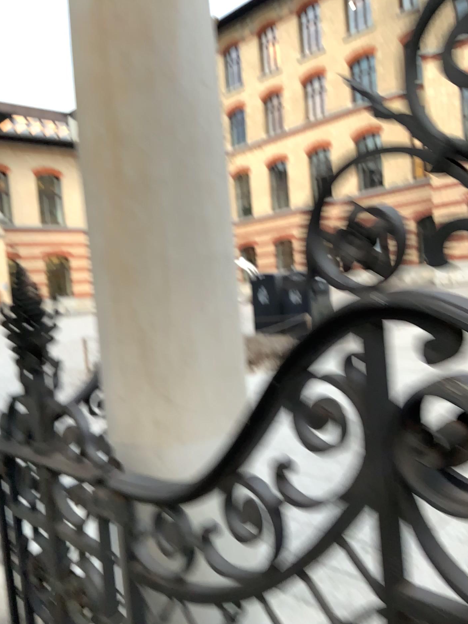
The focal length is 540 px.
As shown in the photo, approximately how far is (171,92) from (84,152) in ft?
0.86

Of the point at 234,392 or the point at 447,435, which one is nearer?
the point at 447,435

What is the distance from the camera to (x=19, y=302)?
119 cm

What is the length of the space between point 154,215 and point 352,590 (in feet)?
6.61

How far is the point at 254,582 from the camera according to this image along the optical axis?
771 mm

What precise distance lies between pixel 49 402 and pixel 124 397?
197mm

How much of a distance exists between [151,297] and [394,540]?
0.82 metres

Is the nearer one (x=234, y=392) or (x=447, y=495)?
(x=447, y=495)

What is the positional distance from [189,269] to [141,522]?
57cm

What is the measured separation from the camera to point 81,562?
1.15m

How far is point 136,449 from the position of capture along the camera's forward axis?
1.32m

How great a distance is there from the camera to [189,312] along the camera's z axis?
1.28 m

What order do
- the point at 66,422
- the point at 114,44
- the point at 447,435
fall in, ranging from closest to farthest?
the point at 447,435 → the point at 66,422 → the point at 114,44

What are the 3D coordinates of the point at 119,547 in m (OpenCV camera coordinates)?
(-0.22, 0.45, 1.03)

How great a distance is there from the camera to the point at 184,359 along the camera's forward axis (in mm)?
1282

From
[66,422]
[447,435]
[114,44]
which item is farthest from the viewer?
[114,44]

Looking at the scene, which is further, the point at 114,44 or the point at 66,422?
the point at 114,44

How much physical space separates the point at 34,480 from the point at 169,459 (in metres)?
0.32

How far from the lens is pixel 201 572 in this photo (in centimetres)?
88

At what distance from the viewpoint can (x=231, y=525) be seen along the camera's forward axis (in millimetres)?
825

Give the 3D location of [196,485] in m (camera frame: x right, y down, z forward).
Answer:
(-0.06, 0.27, 0.85)

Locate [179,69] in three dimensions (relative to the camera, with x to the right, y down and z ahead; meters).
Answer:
(-0.13, -0.57, 1.26)

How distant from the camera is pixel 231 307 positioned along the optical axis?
132 cm
